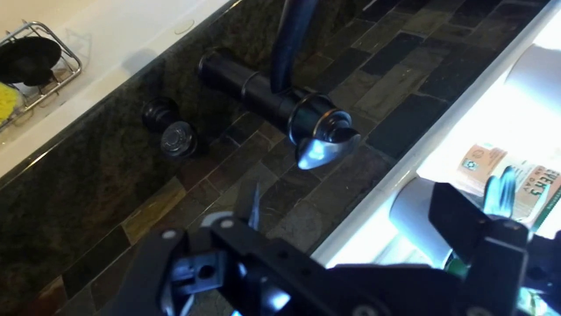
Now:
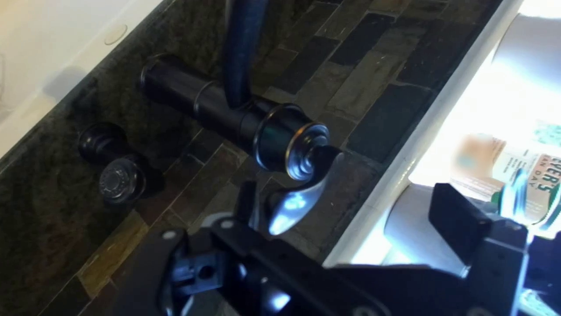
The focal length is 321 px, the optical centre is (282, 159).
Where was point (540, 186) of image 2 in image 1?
[532, 191]
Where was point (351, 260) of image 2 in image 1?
[356, 233]
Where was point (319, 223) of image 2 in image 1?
[333, 202]
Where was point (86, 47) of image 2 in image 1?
[159, 34]
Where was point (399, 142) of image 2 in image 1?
[412, 142]
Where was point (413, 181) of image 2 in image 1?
[419, 174]
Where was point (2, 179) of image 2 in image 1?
[82, 130]
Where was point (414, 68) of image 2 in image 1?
[435, 82]
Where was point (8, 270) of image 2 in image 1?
[71, 208]
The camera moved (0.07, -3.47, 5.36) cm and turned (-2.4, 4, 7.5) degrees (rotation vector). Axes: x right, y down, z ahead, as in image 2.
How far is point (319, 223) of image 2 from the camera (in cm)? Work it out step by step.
In image 1: (333, 202)
Lens distortion: small
With the camera's turn undone = (333, 202) rotated by (2.4, -4, -7.5) degrees = (314, 183)
Disparity in y = 183 - 223 = -40 px
Pixels from centre = 183 - 159 = 24 px
Depth = (focal length × move down - pixels from centre × move ahead) / disparity = (321 × (-3.47) - 24 × 5.36) / (-40) = (-1113.87 - 128.64) / (-40) = -1242.51 / (-40) = 31.1 cm
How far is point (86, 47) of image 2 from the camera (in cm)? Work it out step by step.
In image 1: (159, 34)
Lens distortion: small
With the camera's turn undone = (159, 34) rotated by (2.4, -4, -7.5) degrees = (113, 34)
Disparity in x = 113 - 86 = 27 px
Pixels from centre = 113 - 282 = -169 px
Depth = (focal length × move right - pixels from centre × move ahead) / disparity = (321 × 0.07 - (-169) × 5.36) / 27 = (22.47 - (-905.84)) / 27 = 928.31 / 27 = 34.4 cm
